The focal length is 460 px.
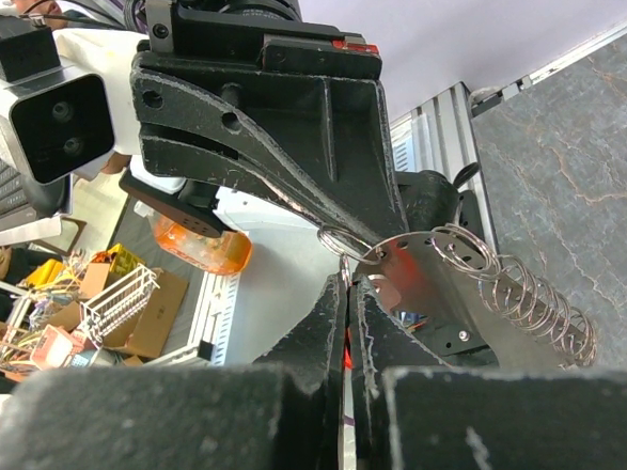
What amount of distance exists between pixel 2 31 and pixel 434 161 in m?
0.533

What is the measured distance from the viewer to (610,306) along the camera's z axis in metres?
0.379

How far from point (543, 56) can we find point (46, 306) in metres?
3.178

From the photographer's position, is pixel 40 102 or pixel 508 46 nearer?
pixel 40 102

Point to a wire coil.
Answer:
[518,294]

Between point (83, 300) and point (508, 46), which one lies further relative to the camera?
point (83, 300)

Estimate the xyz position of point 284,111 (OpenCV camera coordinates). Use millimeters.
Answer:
(-11, -51, 190)

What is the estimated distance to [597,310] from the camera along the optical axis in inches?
15.17

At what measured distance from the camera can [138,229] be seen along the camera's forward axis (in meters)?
3.871

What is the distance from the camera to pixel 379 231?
0.535ft

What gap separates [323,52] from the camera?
0.607ft

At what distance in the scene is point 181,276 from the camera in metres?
2.878

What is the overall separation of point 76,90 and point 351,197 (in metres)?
0.121

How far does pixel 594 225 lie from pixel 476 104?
290 mm

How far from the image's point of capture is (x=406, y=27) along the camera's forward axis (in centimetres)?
61.0

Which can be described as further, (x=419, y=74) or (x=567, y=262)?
(x=419, y=74)

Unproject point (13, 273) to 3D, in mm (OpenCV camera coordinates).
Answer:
(-2508, 326, 4098)

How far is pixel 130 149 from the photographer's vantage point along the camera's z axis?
8.67 inches
